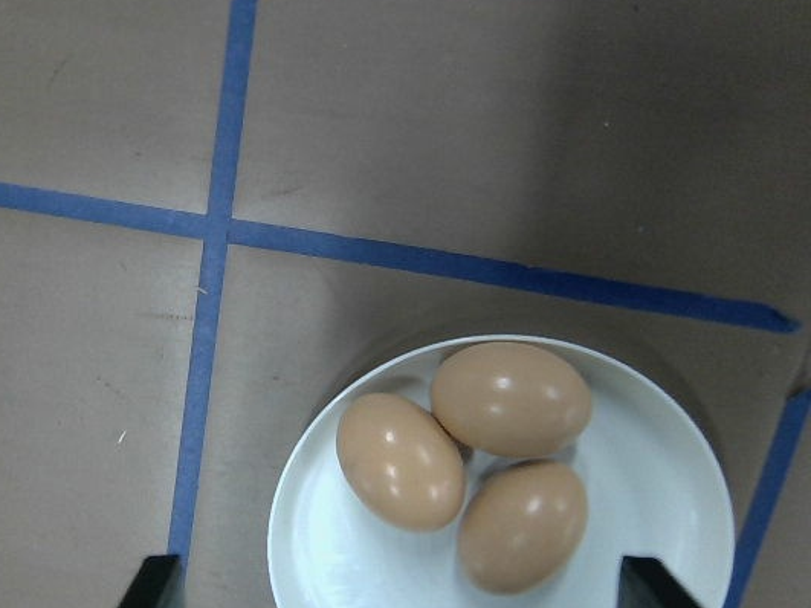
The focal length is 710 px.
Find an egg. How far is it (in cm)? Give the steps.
Position in the image: (399, 459)
Edges: (351, 405), (450, 521)
Size in the image = √((450 - 351)² + (521 - 405)²) = 153 px
True size ≈ 5.6 cm
Distance = focal length · true size / size in the image = 710 · 5.6 / 153 = 26.0 cm
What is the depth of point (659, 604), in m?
0.120
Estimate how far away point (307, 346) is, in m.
0.289
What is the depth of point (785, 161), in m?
0.257
